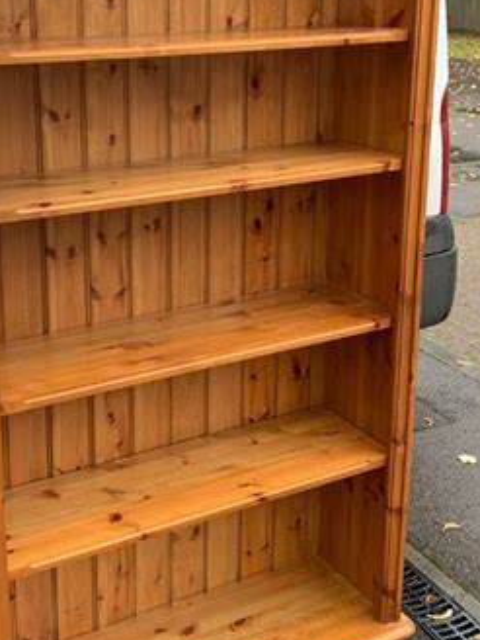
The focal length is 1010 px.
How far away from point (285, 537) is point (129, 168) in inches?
47.8

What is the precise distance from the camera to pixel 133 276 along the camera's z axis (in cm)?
247

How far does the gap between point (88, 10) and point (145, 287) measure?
2.26ft

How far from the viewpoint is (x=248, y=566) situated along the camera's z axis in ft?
9.63

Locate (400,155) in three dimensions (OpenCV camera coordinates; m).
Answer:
(0.38, -0.39, 2.38)

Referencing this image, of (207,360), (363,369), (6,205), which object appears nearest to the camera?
(6,205)

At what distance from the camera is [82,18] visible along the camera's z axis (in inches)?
86.1

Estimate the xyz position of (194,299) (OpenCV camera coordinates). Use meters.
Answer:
(-0.12, -0.05, 2.58)

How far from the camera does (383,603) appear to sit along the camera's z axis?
8.82 ft

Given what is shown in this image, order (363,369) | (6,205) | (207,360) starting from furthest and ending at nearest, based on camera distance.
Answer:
(363,369), (207,360), (6,205)

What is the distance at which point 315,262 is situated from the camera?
9.01 ft

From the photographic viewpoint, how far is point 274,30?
2.44m

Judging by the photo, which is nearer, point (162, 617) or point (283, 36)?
point (283, 36)

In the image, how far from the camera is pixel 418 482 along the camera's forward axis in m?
3.52

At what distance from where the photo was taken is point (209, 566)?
2.86m

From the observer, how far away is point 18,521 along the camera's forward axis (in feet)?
7.54

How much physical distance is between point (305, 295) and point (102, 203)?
0.82m

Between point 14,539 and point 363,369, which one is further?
point 363,369

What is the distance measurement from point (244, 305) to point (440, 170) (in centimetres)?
88

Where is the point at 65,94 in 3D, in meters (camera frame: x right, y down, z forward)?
(-0.39, -0.51, 2.23)

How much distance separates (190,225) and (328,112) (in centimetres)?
48

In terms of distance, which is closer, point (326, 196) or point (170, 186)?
point (170, 186)

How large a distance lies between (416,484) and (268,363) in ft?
3.26
